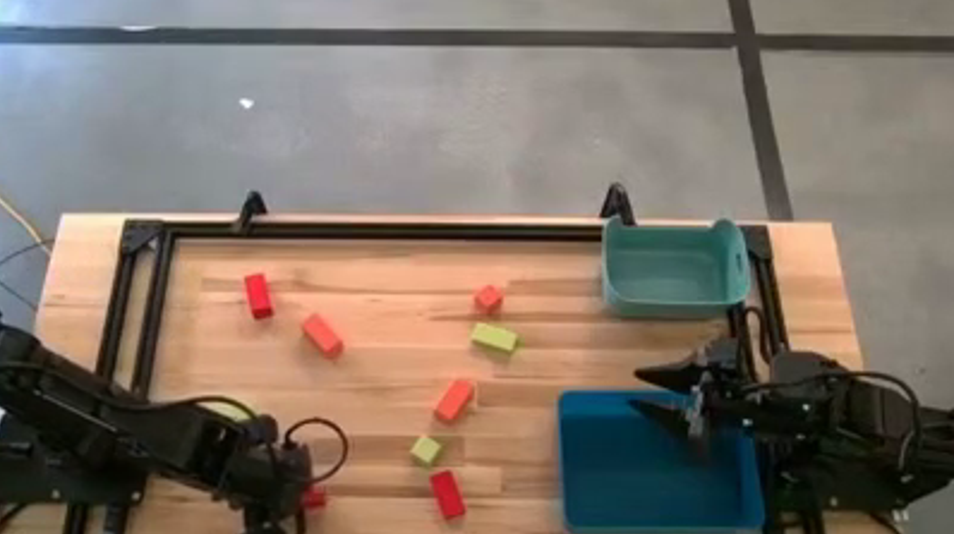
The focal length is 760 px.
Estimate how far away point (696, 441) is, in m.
0.831
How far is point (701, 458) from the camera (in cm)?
84.8
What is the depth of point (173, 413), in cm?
77.5
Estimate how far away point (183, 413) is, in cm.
78.1
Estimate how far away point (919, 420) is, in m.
0.837
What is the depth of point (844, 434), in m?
0.813
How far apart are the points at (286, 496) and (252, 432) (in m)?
0.171
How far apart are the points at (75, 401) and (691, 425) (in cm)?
63.4
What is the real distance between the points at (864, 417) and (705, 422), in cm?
16.5
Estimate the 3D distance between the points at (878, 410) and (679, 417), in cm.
20.9
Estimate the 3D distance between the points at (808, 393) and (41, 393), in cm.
74.6
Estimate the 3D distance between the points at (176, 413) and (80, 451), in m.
0.185
